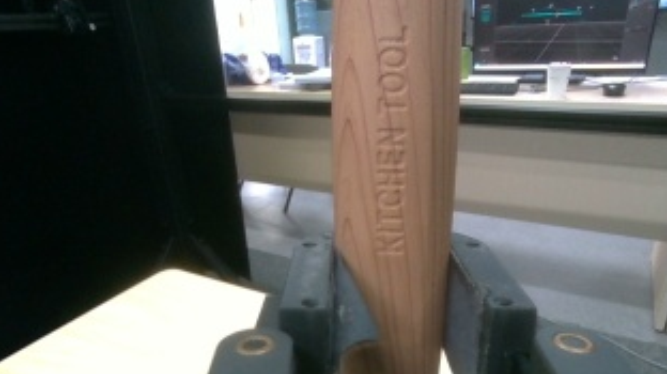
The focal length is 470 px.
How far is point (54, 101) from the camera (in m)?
1.183
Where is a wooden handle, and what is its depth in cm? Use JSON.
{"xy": [396, 48], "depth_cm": 7.8}
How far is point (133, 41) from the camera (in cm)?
116.9
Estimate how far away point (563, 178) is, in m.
1.372
